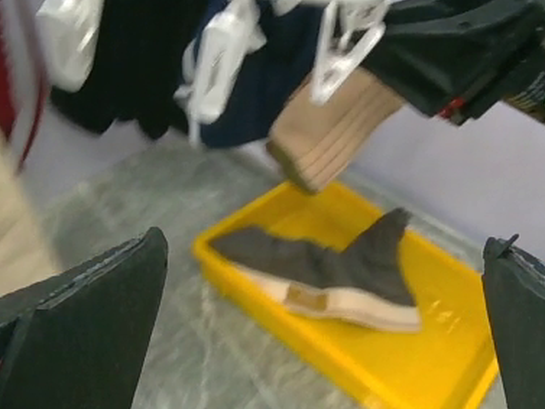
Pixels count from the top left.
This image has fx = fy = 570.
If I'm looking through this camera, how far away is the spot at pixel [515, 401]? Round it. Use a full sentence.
The camera is separated from the spot at pixel [515, 401] by 5 in.

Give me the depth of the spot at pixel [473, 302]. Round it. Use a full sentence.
By my estimate, the spot at pixel [473, 302] is 29 in from the camera.

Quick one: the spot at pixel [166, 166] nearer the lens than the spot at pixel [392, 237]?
no

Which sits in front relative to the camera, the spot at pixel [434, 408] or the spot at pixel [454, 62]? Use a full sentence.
In the comparison between the spot at pixel [434, 408] and the spot at pixel [454, 62], the closer to the camera is the spot at pixel [454, 62].

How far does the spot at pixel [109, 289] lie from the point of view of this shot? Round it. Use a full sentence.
The range from the camera to the spot at pixel [109, 289] is 5 in.

